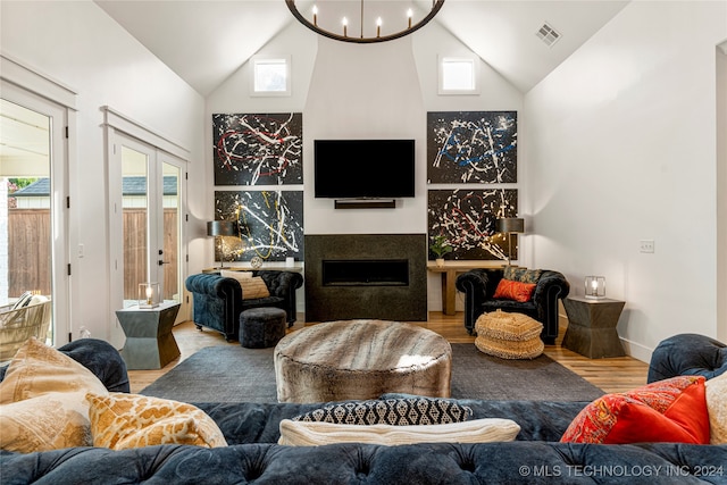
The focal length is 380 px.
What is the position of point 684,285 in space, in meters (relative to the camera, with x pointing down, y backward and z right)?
(0.36, -3.20, 2.69)

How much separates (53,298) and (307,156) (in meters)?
3.48

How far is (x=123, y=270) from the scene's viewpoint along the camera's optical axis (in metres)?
4.04

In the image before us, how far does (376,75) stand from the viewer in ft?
18.4

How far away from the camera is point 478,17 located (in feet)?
17.2

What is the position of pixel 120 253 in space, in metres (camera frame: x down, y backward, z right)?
(0.12, -4.00, -2.55)

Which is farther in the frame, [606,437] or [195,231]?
[195,231]

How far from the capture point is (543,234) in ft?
18.6

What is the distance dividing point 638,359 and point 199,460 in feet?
13.9

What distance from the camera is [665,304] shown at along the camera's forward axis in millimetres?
3395

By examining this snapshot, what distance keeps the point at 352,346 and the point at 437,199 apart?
390 cm

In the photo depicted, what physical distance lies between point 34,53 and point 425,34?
5.06 metres

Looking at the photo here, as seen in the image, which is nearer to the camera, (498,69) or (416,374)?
(416,374)

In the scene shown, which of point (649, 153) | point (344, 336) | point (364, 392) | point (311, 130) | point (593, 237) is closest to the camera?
point (364, 392)

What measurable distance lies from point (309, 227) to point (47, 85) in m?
3.26

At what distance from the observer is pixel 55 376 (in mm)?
1109

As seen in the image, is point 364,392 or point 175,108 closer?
point 364,392

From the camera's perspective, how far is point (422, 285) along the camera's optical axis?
548 cm

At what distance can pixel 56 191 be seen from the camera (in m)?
3.14

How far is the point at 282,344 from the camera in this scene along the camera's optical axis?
9.03 ft

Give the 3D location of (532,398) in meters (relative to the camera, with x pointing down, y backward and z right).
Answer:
(1.15, -2.82, 1.25)

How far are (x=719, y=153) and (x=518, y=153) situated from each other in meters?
3.25

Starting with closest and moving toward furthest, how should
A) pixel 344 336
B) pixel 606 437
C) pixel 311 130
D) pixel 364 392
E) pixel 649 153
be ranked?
1. pixel 606 437
2. pixel 364 392
3. pixel 344 336
4. pixel 649 153
5. pixel 311 130
